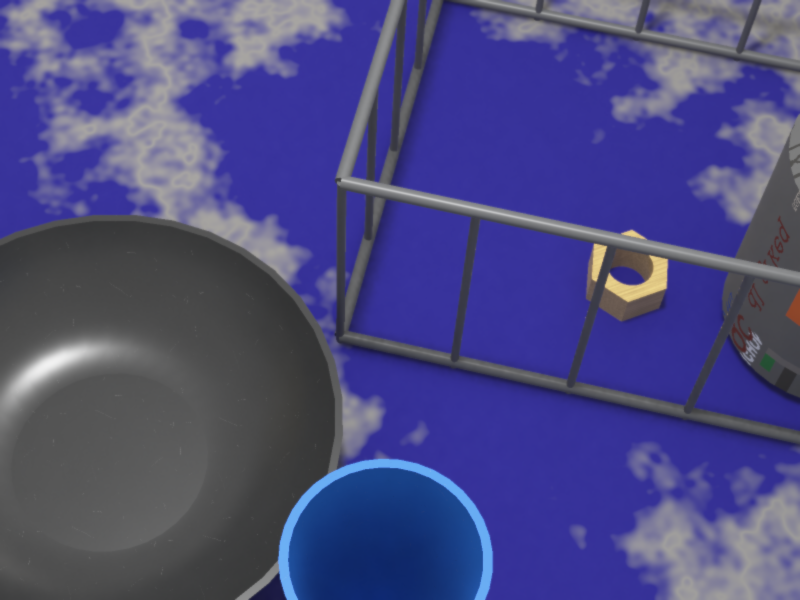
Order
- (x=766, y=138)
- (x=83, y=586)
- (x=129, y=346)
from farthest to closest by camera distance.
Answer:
(x=766, y=138)
(x=129, y=346)
(x=83, y=586)

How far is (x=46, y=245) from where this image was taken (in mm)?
600

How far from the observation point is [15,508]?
574mm

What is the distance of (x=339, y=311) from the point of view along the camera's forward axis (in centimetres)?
59.9

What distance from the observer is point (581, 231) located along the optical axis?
51.4 cm

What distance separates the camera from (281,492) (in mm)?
567

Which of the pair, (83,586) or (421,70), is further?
(421,70)

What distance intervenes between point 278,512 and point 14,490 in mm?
108

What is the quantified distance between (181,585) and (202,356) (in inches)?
3.98

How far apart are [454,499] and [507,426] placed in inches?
5.41

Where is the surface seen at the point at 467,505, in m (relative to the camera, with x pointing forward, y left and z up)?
(0.467, -0.022, -0.066)

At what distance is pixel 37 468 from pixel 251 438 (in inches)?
3.38

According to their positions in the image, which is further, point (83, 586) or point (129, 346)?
point (129, 346)

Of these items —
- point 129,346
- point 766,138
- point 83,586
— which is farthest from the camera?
point 766,138

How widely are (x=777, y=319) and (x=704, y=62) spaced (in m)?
0.178

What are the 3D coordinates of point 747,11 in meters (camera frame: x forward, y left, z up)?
(0.728, -0.173, 0.144)

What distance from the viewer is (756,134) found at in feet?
2.260

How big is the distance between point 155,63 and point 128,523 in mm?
236

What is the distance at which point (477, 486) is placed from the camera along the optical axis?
23.26 inches

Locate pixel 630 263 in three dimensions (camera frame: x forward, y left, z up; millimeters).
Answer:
(645, -102, 16)

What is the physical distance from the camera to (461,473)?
594mm

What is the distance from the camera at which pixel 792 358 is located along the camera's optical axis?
0.592 m
